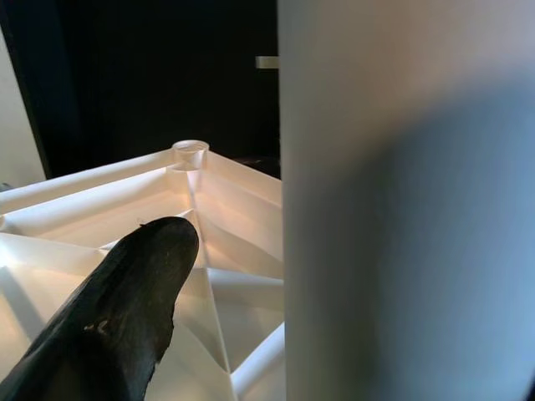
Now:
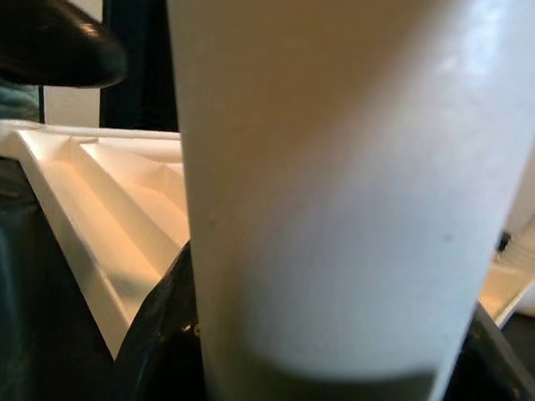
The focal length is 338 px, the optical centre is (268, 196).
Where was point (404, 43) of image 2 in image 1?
out of view
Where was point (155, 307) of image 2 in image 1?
on the gripper
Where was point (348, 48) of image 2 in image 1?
out of view
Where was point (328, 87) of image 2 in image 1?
out of view
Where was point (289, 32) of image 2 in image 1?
out of view
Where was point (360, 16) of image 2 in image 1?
out of view
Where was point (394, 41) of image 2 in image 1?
out of view
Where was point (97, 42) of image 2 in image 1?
out of view
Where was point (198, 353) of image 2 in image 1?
out of view
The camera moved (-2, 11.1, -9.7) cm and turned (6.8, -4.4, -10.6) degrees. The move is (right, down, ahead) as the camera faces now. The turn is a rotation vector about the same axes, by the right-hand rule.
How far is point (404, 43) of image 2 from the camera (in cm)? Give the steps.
Match in image 1: out of view, so can't triangulate
Depth ~ 4.5 cm
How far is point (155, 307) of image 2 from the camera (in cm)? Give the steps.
Match in image 1: it moves with the camera, so can't triangulate
Depth ~ 6.3 cm
